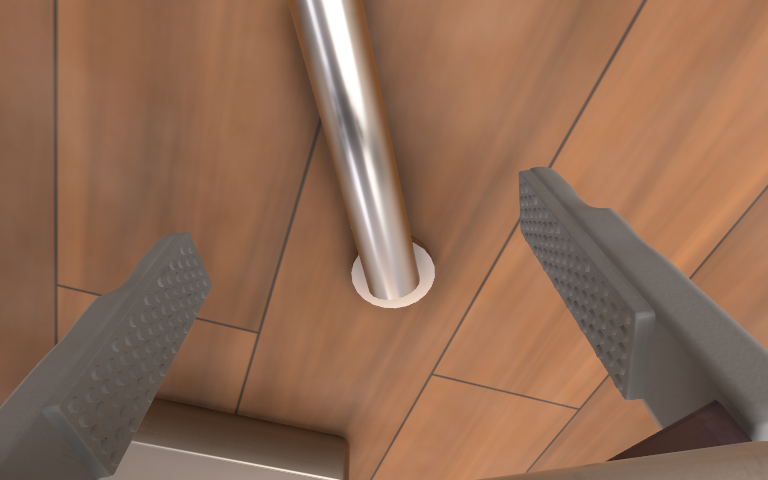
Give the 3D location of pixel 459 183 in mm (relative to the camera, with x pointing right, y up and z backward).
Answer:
(30, 23, -180)

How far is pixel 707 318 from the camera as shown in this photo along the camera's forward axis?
72 millimetres

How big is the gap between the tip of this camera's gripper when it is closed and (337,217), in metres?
0.042

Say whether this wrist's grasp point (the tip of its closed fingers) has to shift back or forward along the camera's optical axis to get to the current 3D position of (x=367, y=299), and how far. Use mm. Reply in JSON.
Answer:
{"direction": "forward", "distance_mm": 54}

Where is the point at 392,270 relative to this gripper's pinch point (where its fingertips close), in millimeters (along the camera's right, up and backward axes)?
(12, -14, -27)

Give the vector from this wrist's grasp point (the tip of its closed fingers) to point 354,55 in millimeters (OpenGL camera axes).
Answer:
(0, 53, 11)

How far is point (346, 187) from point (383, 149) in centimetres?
1.9

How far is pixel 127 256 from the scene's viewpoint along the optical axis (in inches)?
7.57

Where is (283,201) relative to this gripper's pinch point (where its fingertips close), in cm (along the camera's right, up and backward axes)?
(-3.2, 1.3, -3.6)

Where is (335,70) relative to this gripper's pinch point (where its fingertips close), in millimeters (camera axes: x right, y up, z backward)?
(-6, 49, 10)

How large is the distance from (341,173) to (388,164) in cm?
1.7

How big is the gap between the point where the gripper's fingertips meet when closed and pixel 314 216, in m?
0.045

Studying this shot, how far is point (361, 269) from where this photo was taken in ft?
0.630

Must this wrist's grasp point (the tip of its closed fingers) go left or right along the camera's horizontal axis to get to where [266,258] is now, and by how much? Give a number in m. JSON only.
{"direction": "left", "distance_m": 0.042}

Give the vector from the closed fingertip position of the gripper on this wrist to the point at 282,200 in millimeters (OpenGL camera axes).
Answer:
(-32, 13, -35)

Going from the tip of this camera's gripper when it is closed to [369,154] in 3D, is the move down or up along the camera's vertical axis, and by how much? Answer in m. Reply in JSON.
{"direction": "up", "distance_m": 0.026}

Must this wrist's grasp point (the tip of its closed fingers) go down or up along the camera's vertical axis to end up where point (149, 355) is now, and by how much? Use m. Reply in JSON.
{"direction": "down", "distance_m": 0.032}

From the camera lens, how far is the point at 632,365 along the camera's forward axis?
0.082m

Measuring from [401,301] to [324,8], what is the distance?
0.121m

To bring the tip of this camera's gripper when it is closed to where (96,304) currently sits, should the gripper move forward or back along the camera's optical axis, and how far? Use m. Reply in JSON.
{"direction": "back", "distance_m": 0.034}
